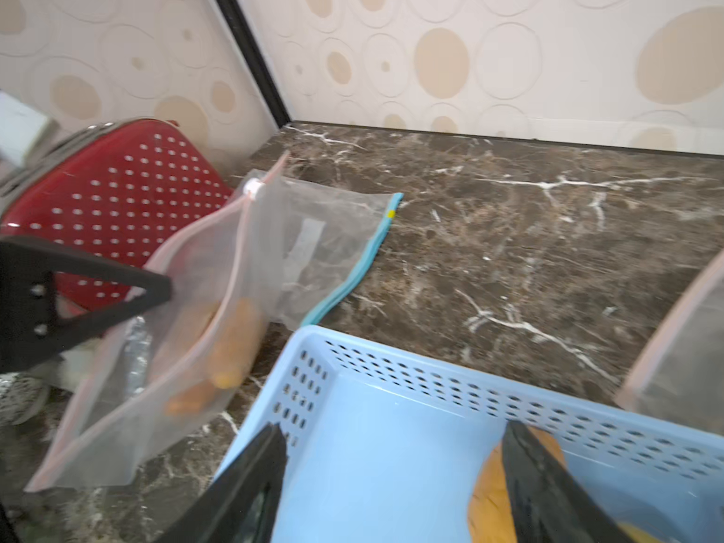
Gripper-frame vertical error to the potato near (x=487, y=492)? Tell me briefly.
Estimate: 0.142 meters down.

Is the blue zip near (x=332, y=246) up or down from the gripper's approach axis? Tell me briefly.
It's down in the gripper's frame.

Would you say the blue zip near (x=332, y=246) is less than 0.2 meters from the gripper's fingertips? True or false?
False

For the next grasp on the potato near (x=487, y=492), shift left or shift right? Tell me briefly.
I'd say right.

